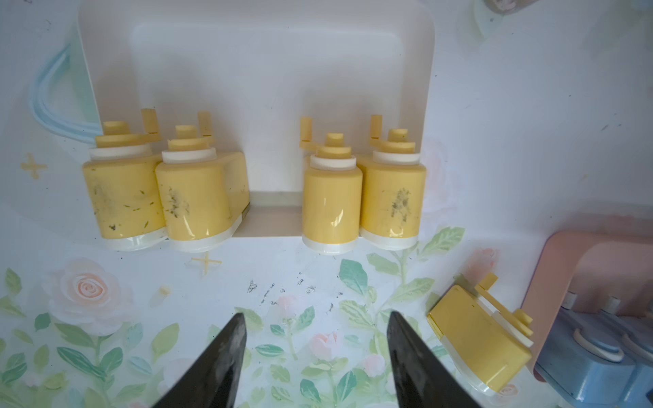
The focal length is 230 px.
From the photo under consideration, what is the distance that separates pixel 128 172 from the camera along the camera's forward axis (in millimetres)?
157

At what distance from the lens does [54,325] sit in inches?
10.95

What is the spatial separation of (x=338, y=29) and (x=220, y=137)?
149 mm

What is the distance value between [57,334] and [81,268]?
99 mm

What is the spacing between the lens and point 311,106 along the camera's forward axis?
228 mm

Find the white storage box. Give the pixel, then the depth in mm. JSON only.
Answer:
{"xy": [283, 89], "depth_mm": 222}

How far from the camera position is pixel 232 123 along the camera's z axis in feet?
0.74

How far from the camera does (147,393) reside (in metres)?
0.31

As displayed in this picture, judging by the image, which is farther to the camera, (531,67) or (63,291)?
(63,291)

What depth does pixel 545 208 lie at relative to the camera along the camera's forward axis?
27.6 cm

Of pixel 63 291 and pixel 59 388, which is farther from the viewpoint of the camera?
pixel 59 388

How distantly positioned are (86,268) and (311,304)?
263 millimetres

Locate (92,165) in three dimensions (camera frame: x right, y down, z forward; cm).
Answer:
(-15.1, -2.0, 15.2)

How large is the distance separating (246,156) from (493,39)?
0.881ft

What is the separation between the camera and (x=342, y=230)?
0.572 feet

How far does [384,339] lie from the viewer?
1.028 ft

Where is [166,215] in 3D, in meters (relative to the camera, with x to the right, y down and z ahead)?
(-0.111, 0.012, 0.165)

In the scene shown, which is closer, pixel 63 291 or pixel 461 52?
pixel 461 52
